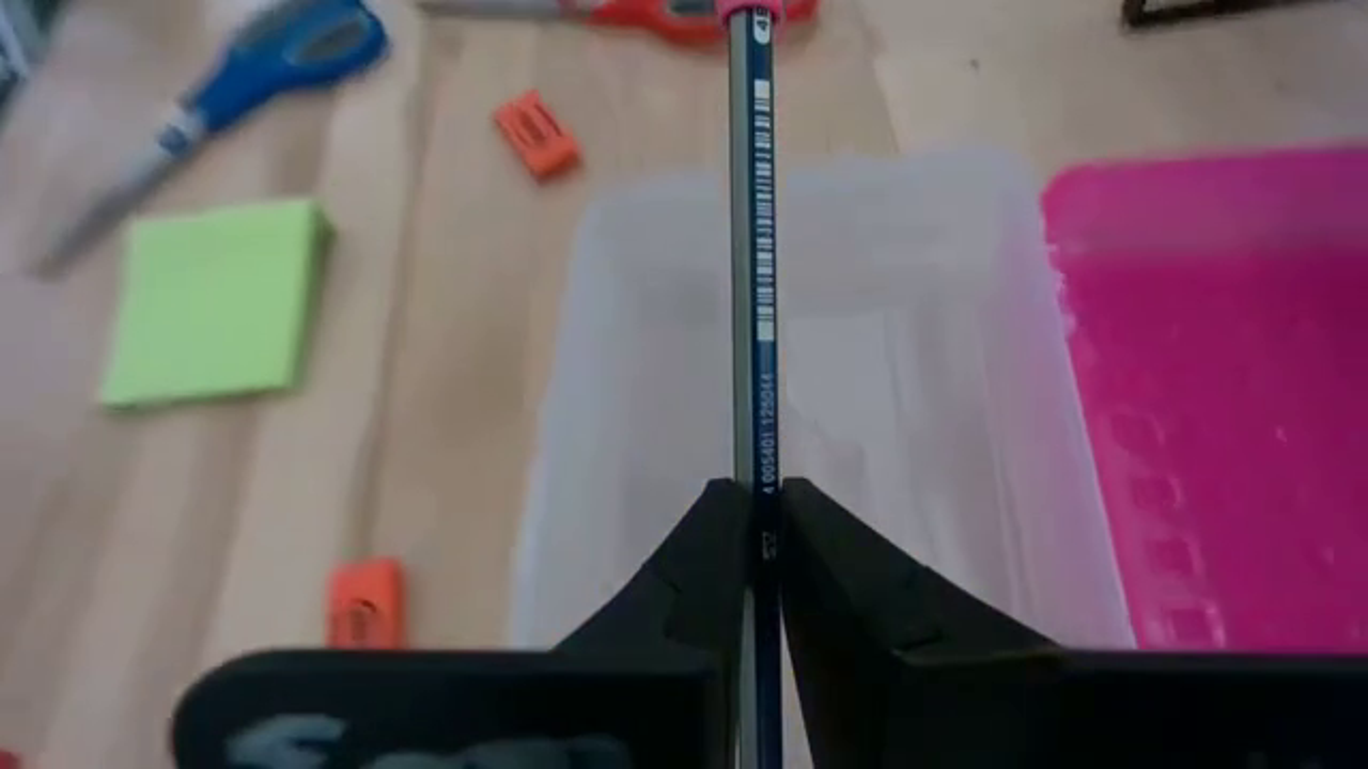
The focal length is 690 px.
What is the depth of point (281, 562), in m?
0.215
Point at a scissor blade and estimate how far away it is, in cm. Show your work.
Location: (116, 203)
Endpoints: (41, 273), (170, 152)
Size in pixels = √((170 - 41)² + (273 - 152)²) = 177 px
Actual size ≈ 7.3 cm
Distance = focal length × actual size / size in pixels = 690 × 7.3 / 177 = 28.5 cm
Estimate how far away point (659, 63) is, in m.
0.296
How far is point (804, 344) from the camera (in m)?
0.223
